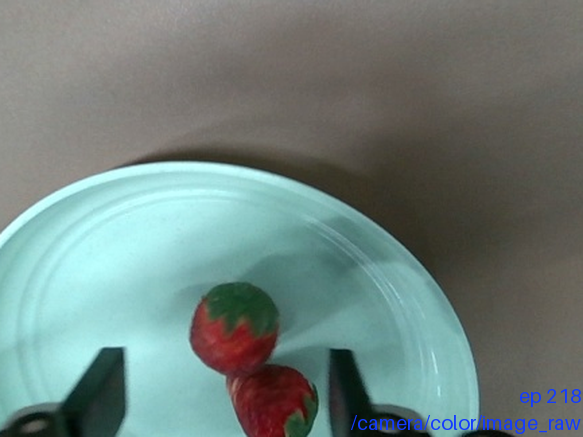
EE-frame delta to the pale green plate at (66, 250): Left 6.4 cm, up 3.0 cm, forward 3.9 cm.
